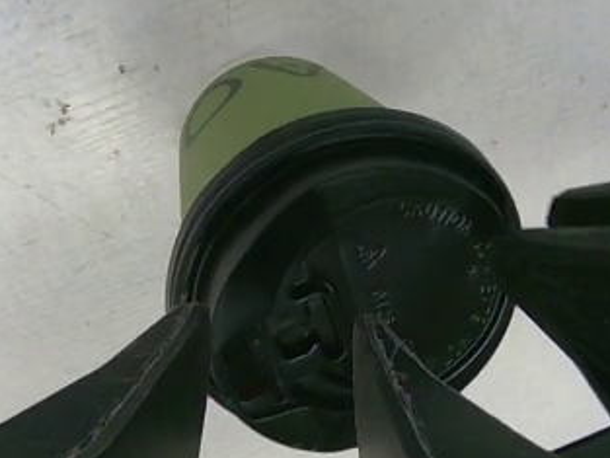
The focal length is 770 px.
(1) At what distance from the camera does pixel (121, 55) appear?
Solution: 25.6 centimeters
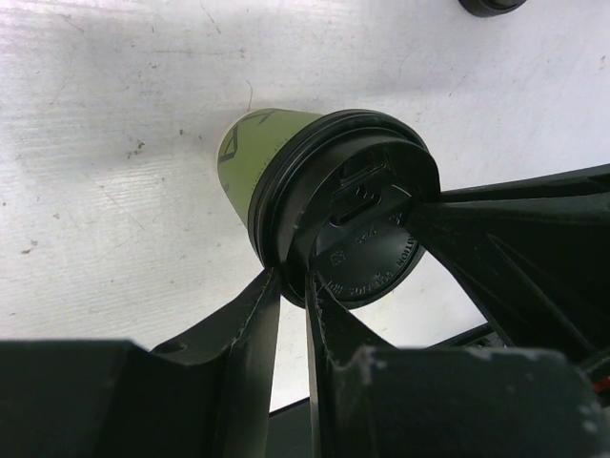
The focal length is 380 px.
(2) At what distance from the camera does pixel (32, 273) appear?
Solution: 21.0 centimeters
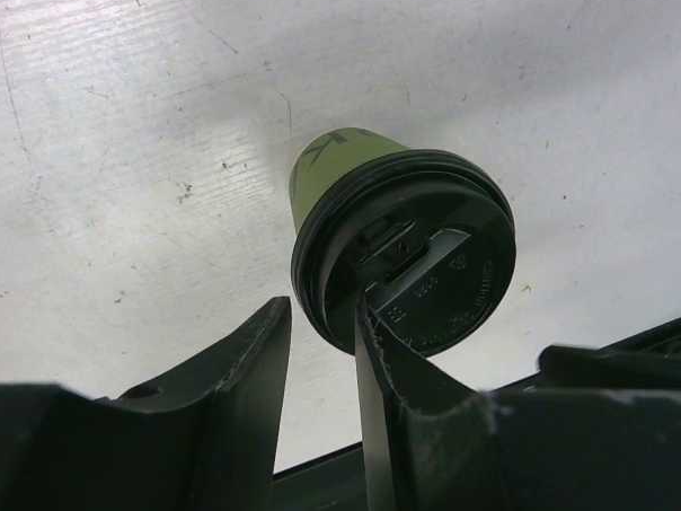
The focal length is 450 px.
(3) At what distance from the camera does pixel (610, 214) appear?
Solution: 33.5 centimeters
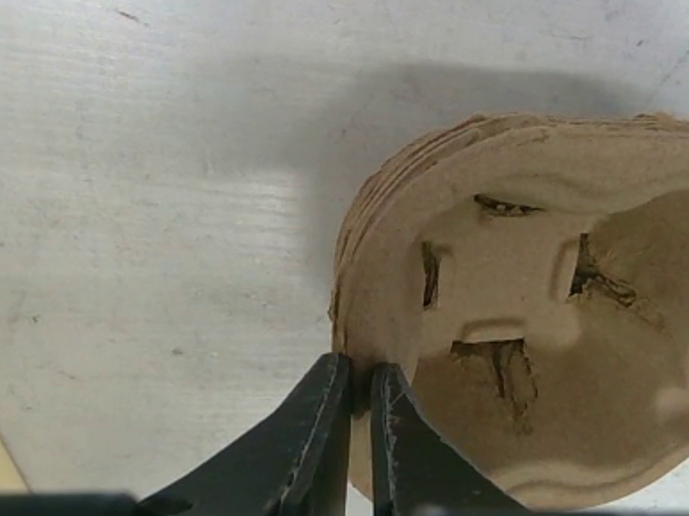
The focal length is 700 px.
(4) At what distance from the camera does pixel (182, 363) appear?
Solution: 22.5 centimeters
